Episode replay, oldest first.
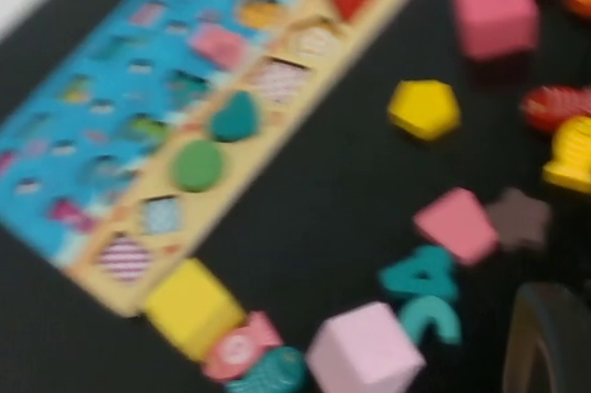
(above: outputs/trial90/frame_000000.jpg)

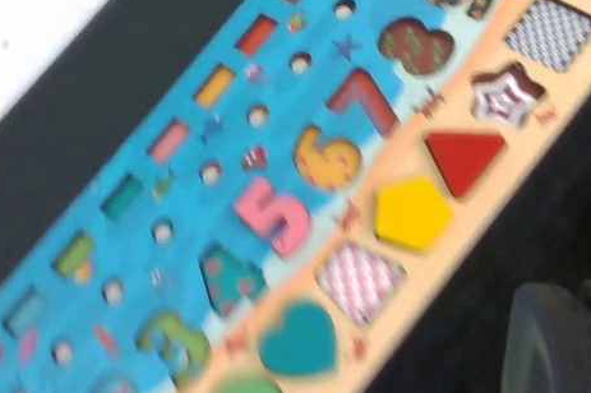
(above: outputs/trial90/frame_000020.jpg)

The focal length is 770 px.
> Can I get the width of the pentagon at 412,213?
about 1.3 inches
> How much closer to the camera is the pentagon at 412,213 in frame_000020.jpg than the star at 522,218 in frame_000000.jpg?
2.6 inches
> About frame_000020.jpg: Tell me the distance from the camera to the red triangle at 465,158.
about 14.3 inches
